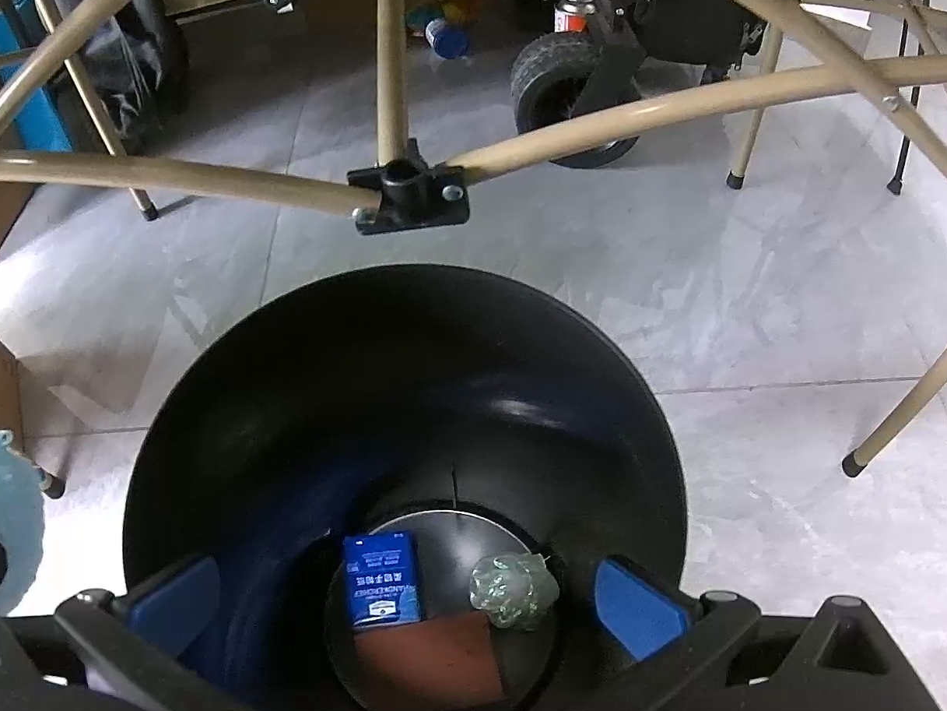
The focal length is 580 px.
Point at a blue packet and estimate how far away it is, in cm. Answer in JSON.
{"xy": [379, 568], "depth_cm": 44.4}
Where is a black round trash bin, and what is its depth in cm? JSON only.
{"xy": [375, 396], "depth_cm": 33.4}
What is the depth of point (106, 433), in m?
0.574
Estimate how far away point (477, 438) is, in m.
0.378
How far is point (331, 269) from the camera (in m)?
0.647
